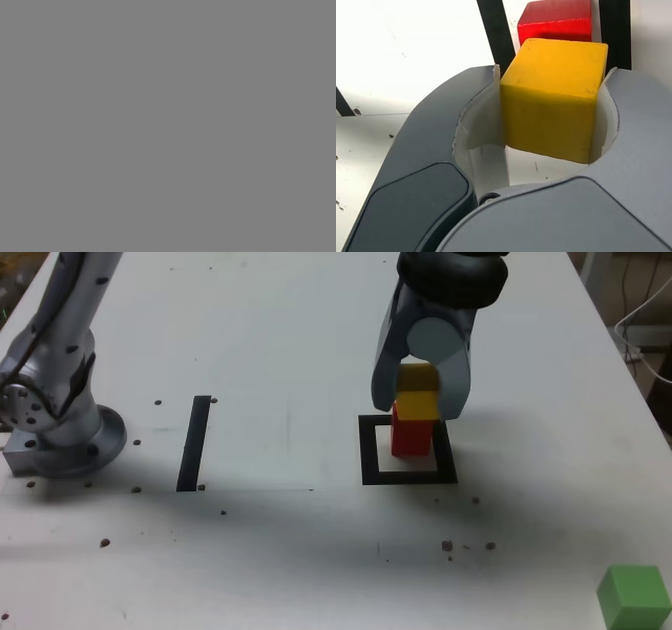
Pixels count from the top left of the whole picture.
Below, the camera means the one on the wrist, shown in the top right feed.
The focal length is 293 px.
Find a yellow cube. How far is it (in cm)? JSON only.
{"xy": [552, 95], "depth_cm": 11.2}
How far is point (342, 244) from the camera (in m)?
0.532
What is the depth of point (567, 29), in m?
0.154
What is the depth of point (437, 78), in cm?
24.9
